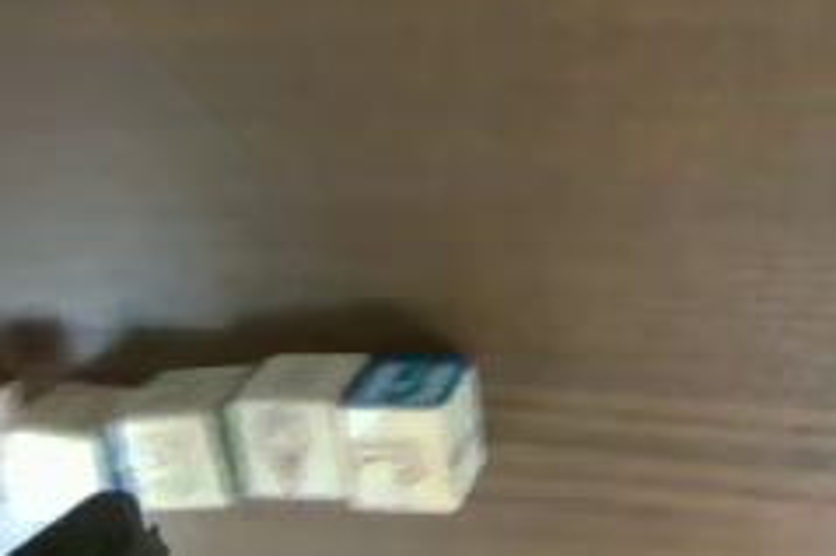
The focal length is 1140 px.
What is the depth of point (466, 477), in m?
0.307
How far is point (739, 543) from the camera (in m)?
0.314
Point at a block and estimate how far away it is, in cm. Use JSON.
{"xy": [288, 438], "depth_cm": 30.3}
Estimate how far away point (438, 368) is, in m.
0.313
